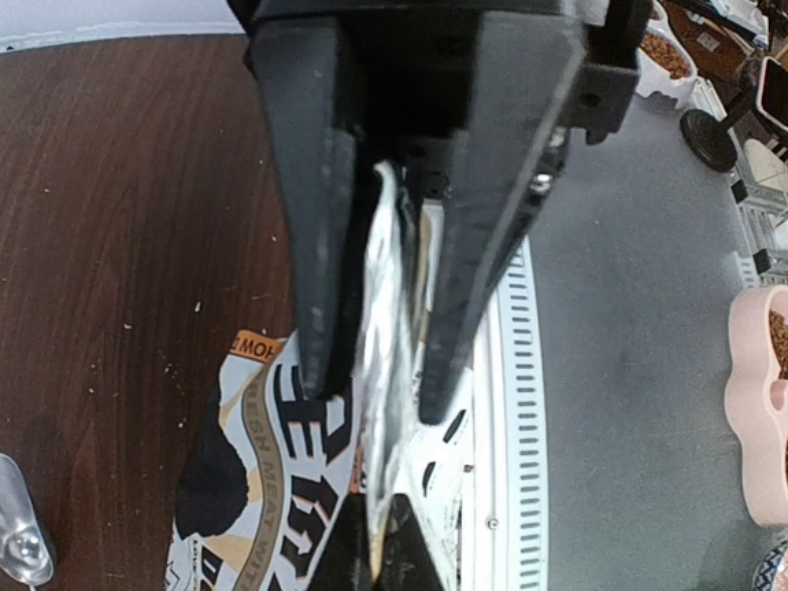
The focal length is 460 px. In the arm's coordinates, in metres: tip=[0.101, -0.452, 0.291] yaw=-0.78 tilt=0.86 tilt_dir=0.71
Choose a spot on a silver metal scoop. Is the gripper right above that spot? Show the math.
Silver metal scoop: pixel (22, 550)
Going straight down, the gripper lands at: (341, 485)
Error right in the picture ≈ -0.269 m
Error up in the picture ≈ -0.093 m
Picture right, in the arm's axes = (cos(yaw), sin(yaw)) = (cos(-0.78), sin(-0.78)) = (0.711, -0.703)
Picture up, in the arm's axes = (-sin(yaw), cos(yaw)) = (0.703, 0.711)
Move = error right * picture right + error up * picture up = -0.269 * (0.711, -0.703) + (-0.093) * (0.703, 0.711) = (-0.257, 0.123) m
Target = tip + move = (0.101, -0.452) + (-0.257, 0.123) = (-0.156, -0.329) m
Distance to move = sqrt((-0.257)^2 + 0.123^2) = 0.285 m
Lined up (within 0.02 m)? 0.285 >= 0.02, so no
